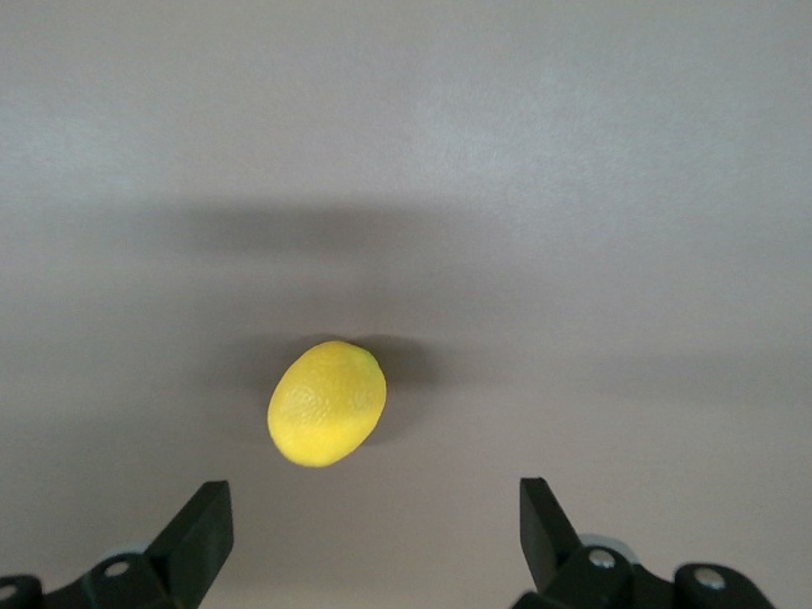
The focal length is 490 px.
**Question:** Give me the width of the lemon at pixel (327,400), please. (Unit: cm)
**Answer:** My estimate is 7.1 centimetres.

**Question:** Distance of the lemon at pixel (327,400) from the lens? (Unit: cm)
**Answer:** Close to 25.3 centimetres.

